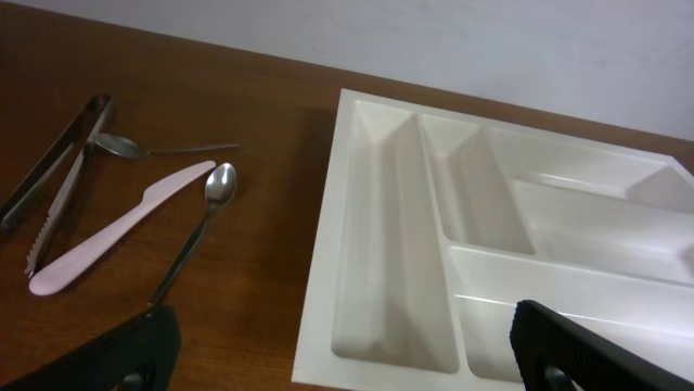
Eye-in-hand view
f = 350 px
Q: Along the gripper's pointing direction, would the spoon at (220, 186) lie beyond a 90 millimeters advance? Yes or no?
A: yes
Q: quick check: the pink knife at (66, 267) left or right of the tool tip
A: left
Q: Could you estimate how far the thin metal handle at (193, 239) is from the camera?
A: 278 millimeters
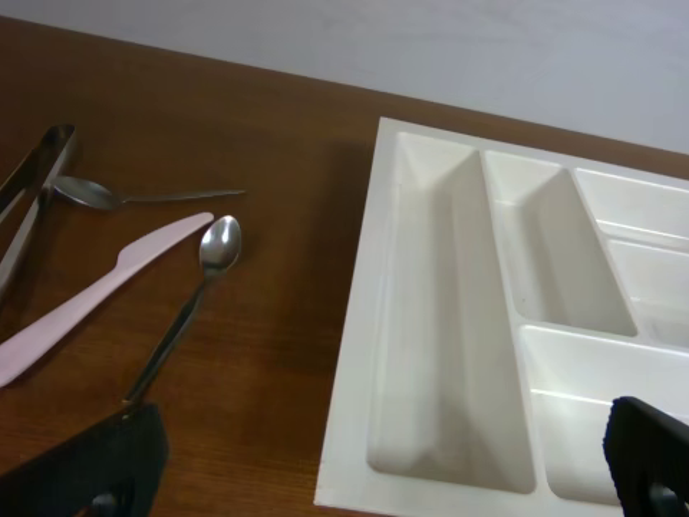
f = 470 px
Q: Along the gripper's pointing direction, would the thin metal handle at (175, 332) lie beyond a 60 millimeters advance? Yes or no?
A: yes
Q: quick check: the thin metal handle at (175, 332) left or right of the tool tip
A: left
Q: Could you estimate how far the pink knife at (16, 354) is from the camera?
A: 234 millimeters
